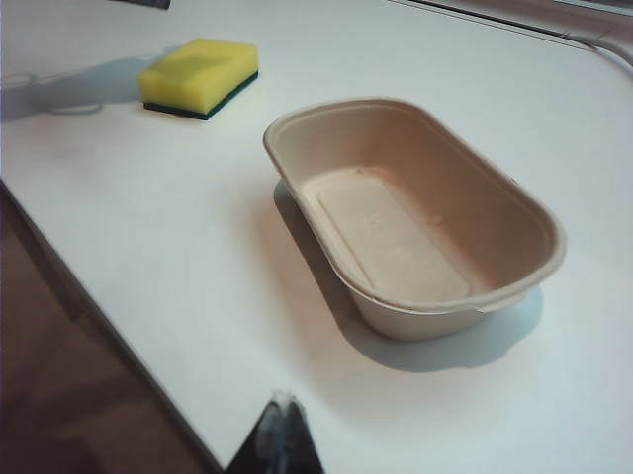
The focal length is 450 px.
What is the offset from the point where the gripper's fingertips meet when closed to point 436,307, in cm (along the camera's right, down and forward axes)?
(5.4, -0.8, 8.3)

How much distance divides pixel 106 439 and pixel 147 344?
0.047 metres

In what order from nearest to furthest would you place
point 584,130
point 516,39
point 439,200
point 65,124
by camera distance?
point 439,200 → point 584,130 → point 65,124 → point 516,39

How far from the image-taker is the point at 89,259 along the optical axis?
0.272m

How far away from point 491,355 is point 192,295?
15.7 cm

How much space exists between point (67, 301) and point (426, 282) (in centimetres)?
19.8

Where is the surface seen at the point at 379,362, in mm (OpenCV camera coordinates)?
(27, 61, 214)

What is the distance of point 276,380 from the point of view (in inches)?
8.21

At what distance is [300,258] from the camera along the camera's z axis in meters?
0.268

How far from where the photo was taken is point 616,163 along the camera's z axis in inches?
13.02

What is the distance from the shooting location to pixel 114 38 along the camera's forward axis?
0.563 m

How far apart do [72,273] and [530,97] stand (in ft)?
1.303

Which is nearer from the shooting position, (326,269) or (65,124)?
(326,269)

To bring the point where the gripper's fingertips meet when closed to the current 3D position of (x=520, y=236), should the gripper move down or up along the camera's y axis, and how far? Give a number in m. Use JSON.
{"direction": "up", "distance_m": 0.037}

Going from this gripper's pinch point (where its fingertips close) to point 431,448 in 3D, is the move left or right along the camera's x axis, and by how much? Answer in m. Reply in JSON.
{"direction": "right", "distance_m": 0.053}

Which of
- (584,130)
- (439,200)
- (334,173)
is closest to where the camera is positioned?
(439,200)

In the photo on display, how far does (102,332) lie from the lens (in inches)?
9.17

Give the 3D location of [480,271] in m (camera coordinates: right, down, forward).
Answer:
(0.086, 0.019, 0.247)

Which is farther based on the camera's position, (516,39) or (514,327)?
(516,39)

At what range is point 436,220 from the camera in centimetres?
27.9

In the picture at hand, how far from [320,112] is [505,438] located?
218 mm

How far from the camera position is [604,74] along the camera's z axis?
0.445 m

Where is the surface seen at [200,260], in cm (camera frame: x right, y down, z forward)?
(-7.3, 1.5, 26.9)

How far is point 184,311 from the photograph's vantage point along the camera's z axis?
0.240 meters

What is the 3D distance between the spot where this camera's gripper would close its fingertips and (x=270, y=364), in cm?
12.3

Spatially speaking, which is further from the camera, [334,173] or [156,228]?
[334,173]

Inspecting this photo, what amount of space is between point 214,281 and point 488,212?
0.157 metres
